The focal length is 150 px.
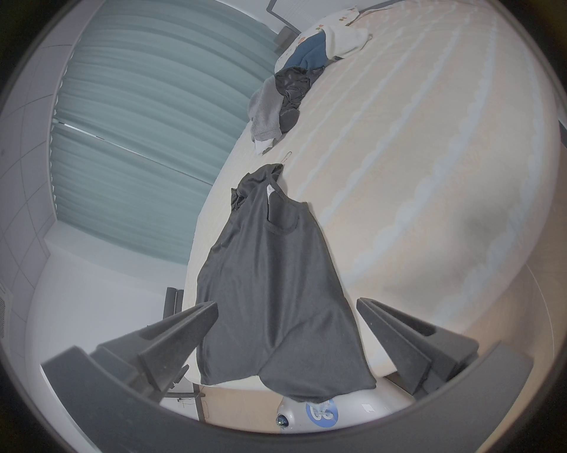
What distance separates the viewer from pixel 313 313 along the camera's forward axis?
0.148 meters

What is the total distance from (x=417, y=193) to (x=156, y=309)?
2.870m

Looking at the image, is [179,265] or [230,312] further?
[179,265]

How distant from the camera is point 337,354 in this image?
0.360ft

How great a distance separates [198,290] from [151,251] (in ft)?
7.630

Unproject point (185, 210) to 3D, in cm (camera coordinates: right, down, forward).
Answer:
(-127.6, -22.3, 177.3)

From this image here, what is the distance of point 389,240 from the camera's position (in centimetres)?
11.8

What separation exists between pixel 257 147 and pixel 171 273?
2.785 meters

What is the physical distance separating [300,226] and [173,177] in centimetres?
186.0

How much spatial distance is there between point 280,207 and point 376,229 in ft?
0.543

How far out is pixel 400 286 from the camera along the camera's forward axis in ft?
0.326

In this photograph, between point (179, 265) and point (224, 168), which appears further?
point (179, 265)

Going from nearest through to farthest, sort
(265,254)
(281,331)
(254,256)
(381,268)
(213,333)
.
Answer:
(381,268), (281,331), (265,254), (254,256), (213,333)

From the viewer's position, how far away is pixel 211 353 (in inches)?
12.14

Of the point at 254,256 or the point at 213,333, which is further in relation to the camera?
the point at 213,333

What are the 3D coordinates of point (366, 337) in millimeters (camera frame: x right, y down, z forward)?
(74, 96, 105)

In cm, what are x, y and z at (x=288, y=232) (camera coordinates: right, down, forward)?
(0.9, 0.7, 23.0)

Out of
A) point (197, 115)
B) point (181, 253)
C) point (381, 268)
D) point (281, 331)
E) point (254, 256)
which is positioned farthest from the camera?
point (181, 253)

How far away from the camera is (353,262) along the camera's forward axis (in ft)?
0.460

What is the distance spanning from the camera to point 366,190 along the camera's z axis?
0.150 m

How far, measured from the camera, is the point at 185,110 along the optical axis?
1051 millimetres

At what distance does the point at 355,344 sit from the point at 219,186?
105.2 centimetres

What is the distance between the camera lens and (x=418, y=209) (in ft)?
0.336
